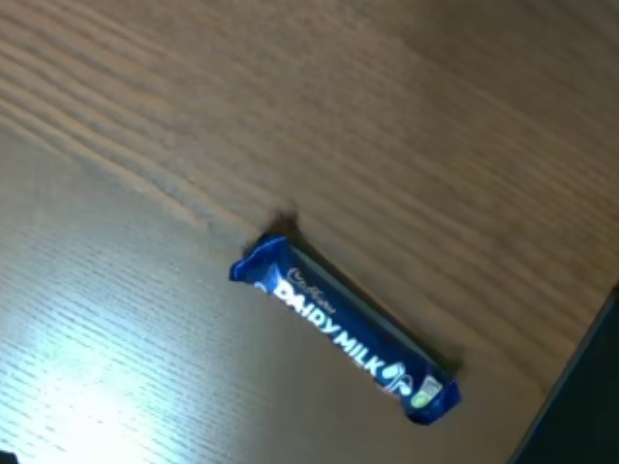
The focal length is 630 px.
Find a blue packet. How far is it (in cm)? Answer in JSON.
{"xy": [276, 266], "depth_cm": 33.3}
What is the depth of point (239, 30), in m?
0.341
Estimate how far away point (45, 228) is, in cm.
34.9
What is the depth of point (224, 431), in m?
0.371
